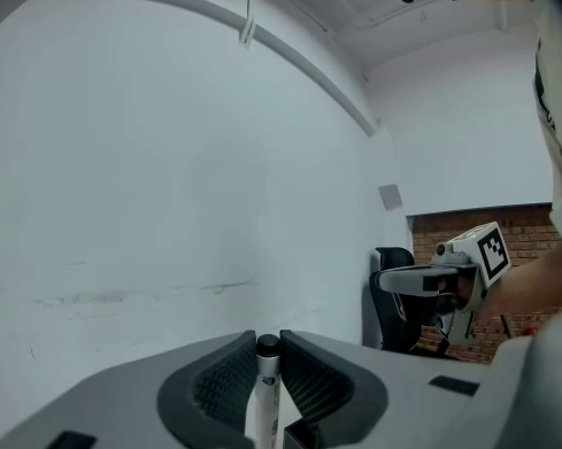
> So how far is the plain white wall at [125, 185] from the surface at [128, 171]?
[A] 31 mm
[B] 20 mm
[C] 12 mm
A
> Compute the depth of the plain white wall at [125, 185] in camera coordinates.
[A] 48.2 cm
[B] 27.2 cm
B
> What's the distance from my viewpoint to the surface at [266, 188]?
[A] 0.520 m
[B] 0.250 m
A
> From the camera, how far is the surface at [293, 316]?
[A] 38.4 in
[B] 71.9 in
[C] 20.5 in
C
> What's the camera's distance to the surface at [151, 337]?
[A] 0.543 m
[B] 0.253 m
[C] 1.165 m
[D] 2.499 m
B
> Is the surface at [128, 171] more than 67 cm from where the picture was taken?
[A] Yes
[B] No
B
